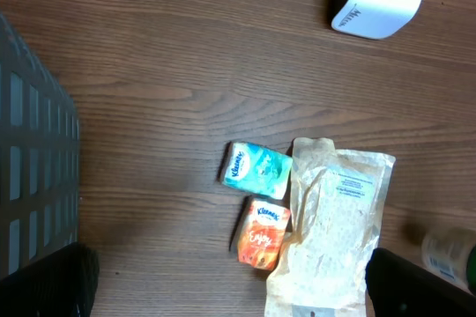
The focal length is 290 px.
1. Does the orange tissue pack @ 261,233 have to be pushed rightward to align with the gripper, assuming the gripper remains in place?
no
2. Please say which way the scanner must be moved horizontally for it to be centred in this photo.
left
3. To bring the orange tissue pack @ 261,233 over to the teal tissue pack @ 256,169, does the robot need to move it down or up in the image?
up
